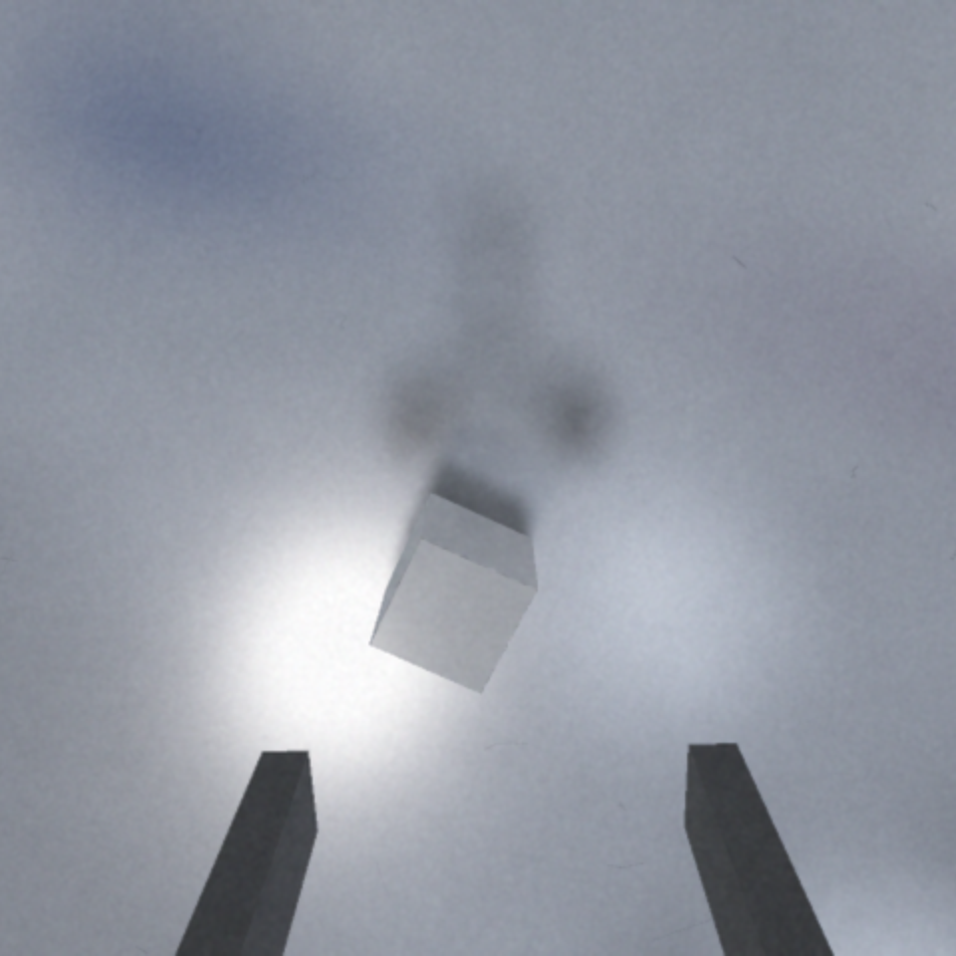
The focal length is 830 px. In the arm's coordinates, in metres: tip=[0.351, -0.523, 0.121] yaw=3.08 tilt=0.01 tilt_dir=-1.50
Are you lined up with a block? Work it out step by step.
Block: at (457, 594)
Where the gripper would land: (497, 602)
Error right in the image ≈ -0.010 m
Error up in the image ≈ 0.001 m
Image right, in the arm's axes = (cos(yaw), sin(yaw)) = (cos(3.08), sin(3.08)) = (-0.998, 0.062)
Image up, in the arm's axes = (-sin(yaw), cos(yaw)) = (-0.062, -0.998)
Move = error right * image right + error up * image up = -0.010 * (-0.998, 0.062) + 0.001 * (-0.062, -0.998) = (0.010, -0.002) m
Goal = tip + move = (0.351, -0.523) + (0.010, -0.002) = (0.361, -0.525) m
Distance to move = sqrt(0.010^2 + (-0.002)^2) = 0.010 m
Lined up (within 0.02 m)? 0.010 < 0.02, so yes
